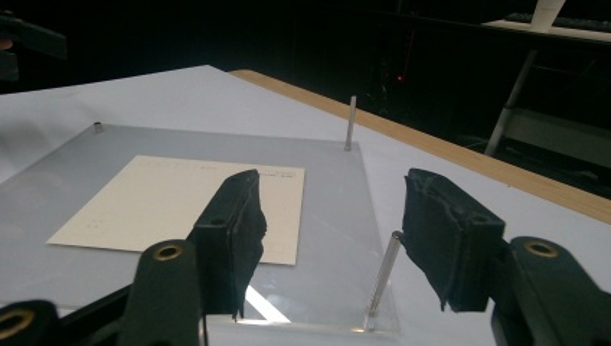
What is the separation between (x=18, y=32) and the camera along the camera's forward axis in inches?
12.36

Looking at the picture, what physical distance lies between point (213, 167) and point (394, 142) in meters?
0.233

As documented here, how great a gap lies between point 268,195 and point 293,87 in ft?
1.282

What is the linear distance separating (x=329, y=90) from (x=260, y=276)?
1604mm

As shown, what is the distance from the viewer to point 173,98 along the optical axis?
487mm

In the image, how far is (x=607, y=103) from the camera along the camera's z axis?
142.3 cm

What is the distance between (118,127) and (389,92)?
1893mm

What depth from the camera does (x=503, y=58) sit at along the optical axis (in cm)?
164.1

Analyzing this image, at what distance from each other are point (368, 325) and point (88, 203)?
0.247 meters

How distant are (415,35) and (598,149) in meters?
1.065

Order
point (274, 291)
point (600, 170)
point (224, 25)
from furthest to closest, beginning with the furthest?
1. point (600, 170)
2. point (224, 25)
3. point (274, 291)

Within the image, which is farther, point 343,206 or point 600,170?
point 600,170

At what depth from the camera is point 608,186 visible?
5.276 ft

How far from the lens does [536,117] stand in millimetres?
1406

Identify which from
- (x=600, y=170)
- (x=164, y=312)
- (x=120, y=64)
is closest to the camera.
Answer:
(x=164, y=312)

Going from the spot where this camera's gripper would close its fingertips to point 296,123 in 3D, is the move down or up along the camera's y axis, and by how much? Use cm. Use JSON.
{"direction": "up", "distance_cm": 7.7}

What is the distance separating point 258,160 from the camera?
1.139 feet

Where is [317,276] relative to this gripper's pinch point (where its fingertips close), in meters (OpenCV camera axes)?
(0.000, 0.066, 0.108)

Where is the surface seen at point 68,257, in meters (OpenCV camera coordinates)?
(-0.167, 0.060, 0.219)

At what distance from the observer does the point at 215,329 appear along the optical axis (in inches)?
7.20

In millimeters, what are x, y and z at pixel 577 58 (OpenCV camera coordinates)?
(1248, -524, 1427)

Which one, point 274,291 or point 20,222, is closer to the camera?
point 274,291

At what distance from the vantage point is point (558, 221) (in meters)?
0.295

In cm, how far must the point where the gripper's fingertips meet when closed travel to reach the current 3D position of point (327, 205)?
17.9

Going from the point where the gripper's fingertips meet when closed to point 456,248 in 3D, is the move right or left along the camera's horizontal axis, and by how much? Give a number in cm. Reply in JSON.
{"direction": "right", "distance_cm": 2.7}

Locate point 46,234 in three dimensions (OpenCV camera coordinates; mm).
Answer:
(-196, 47, 236)

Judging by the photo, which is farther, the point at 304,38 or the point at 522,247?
the point at 304,38
